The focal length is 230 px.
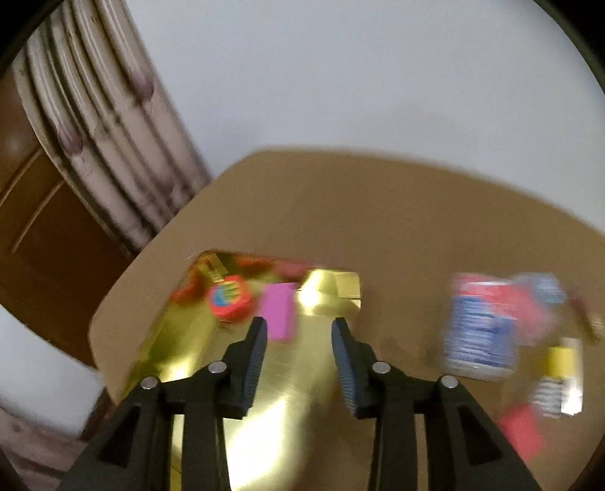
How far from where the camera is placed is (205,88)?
491 millimetres

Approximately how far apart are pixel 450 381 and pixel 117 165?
34.90 inches

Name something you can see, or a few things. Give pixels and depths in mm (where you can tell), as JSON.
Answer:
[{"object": "yellow block", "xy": [563, 363]}, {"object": "pink block", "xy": [280, 315], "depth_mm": 231}, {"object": "red block", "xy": [522, 427]}, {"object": "tape measure", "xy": [229, 298], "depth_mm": 245}]

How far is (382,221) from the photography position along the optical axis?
30.8 centimetres

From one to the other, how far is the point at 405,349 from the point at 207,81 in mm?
712

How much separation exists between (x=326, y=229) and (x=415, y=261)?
132 mm

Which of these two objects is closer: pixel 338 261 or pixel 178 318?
pixel 178 318

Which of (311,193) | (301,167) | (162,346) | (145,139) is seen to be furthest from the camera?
(145,139)

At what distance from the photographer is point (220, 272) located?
0.893 ft

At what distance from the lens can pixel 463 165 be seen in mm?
326

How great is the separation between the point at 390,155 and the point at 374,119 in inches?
3.17

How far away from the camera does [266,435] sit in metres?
0.169

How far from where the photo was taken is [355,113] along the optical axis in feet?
1.251

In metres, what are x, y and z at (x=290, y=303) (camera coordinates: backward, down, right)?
(-0.238, 0.048, -0.006)

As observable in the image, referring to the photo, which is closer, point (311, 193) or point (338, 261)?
point (338, 261)

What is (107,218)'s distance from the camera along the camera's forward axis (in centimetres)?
59.9

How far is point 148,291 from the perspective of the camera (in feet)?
1.152

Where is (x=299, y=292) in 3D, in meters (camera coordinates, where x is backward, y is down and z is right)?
(-0.247, 0.039, 0.003)
